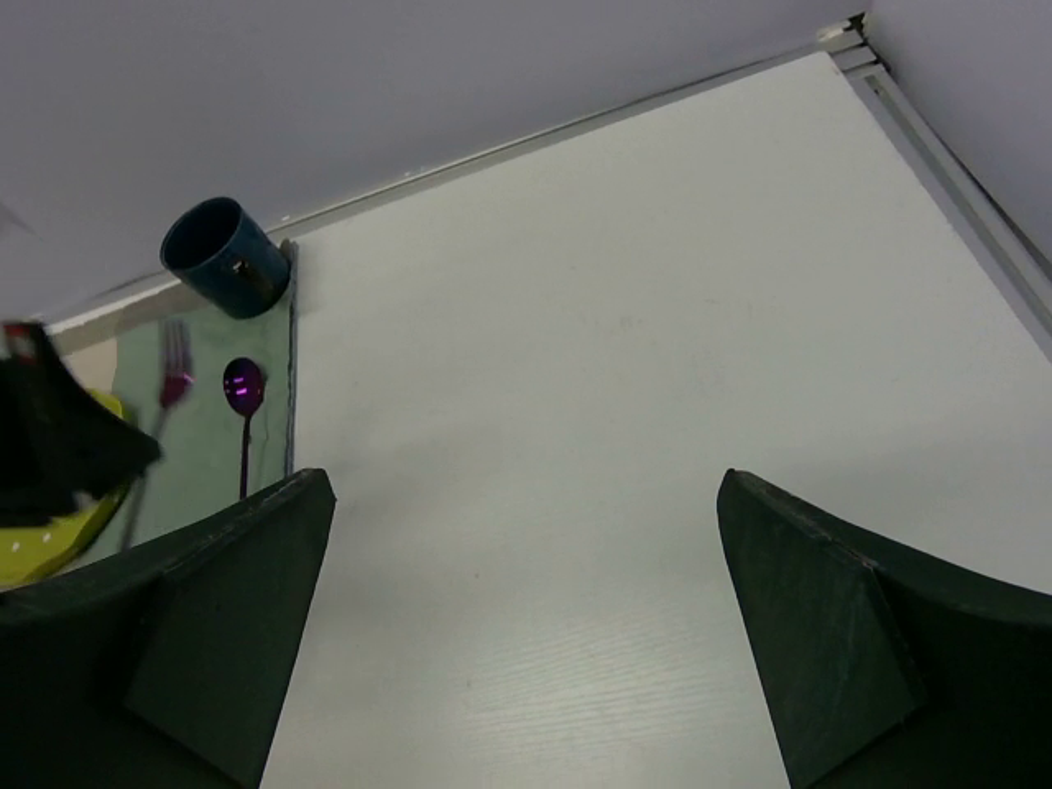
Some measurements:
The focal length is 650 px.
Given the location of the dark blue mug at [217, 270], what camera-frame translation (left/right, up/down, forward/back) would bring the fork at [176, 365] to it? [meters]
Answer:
0.067 meters right / 0.083 meters up / 0.055 meters back.
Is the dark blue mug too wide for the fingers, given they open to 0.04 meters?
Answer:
Yes.
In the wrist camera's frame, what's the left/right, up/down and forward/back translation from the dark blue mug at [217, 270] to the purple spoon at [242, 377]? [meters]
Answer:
0.023 meters right / 0.096 meters down / 0.002 meters back.
